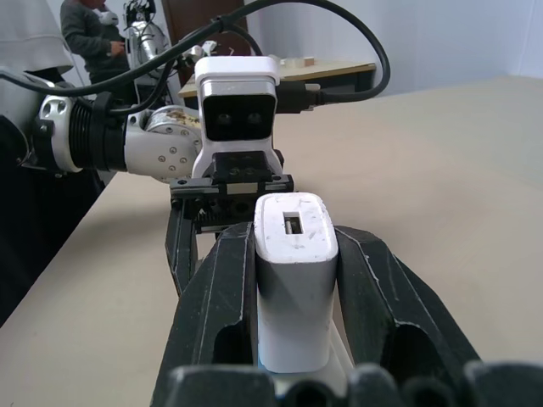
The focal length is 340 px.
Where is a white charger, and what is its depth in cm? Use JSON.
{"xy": [294, 235], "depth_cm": 9.2}
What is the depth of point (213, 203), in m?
0.198
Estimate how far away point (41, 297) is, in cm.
23.2
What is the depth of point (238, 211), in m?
0.202
